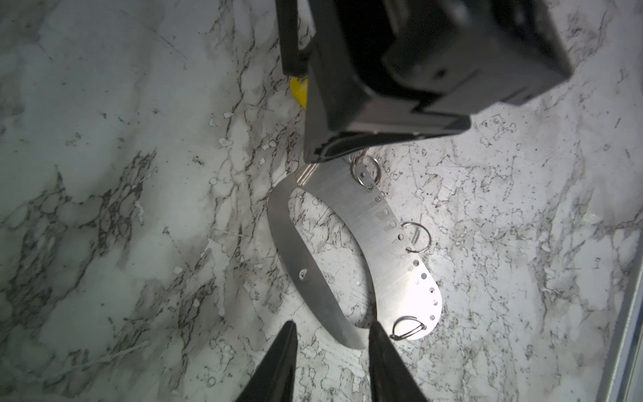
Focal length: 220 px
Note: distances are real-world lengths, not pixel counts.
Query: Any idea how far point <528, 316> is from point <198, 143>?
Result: The 3D distance between point <528, 316> and point <198, 143> comes to 0.280m.
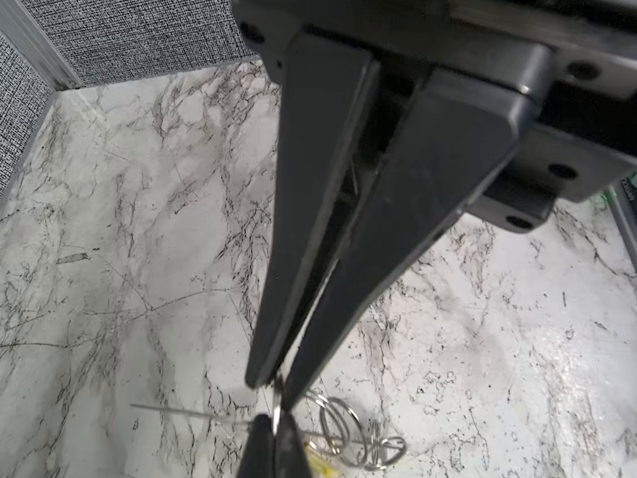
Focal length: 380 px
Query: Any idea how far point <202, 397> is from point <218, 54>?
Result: The 3D distance between point <202, 397> and point <218, 54> comes to 0.502m.
